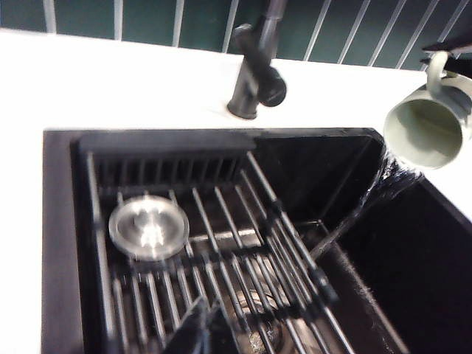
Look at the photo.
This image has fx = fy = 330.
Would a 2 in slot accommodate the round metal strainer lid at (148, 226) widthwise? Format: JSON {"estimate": false}
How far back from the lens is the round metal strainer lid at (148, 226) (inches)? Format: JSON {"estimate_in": 14.4}
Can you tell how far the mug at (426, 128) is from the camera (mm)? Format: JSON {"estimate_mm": 405}
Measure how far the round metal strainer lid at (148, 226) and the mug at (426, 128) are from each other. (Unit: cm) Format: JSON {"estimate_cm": 34.5}
